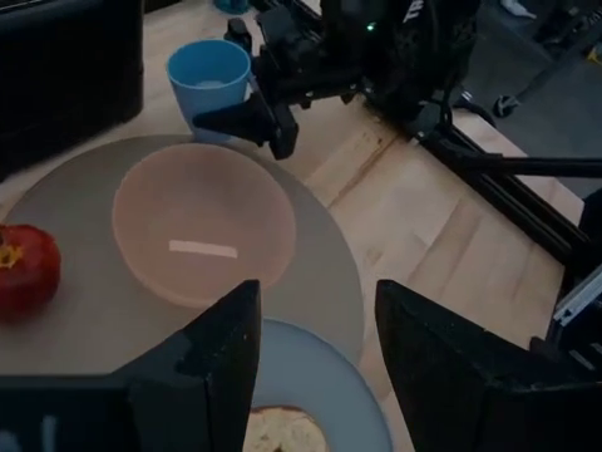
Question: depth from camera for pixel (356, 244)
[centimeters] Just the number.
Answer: 52.0

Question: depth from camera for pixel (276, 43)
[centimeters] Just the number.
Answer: 41.5

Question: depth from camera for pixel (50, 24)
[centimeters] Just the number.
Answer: 32.3

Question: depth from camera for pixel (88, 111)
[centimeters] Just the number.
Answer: 41.9

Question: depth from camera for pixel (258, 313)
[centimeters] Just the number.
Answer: 10.2

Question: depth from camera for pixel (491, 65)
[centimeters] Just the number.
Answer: 285.3

